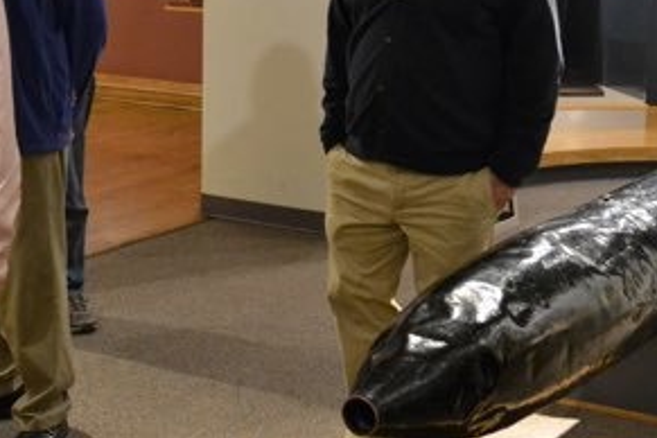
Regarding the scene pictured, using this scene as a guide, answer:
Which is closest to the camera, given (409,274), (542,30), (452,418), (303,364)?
(452,418)

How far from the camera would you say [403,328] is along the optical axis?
81.8 inches

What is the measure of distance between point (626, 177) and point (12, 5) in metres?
4.80

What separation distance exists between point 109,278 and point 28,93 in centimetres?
204

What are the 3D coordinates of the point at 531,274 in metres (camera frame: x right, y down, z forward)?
(0.30, 0.08, 2.21)

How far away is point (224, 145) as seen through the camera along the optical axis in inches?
247

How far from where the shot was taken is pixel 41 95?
344 cm

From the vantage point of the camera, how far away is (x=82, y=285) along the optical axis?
4790mm

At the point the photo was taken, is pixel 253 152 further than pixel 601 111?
No

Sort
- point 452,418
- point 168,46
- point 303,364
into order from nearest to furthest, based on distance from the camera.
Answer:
point 452,418, point 303,364, point 168,46

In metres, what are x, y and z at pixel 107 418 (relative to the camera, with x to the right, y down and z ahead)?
(-0.60, 0.54, 4.02)

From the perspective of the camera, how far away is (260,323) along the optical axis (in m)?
4.92

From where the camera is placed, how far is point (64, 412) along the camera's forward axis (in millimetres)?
3733

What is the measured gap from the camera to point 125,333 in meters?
4.78

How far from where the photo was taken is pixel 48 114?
3466mm

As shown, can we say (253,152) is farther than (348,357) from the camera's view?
Yes

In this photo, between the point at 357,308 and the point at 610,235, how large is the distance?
103 centimetres

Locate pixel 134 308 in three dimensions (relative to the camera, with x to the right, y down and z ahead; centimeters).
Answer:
(-66, 30, 506)

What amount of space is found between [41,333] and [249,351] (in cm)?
112

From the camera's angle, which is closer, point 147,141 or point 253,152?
point 253,152

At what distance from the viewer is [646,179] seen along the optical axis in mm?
2817

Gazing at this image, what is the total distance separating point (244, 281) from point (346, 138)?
2.12 metres

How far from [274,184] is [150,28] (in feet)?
12.4
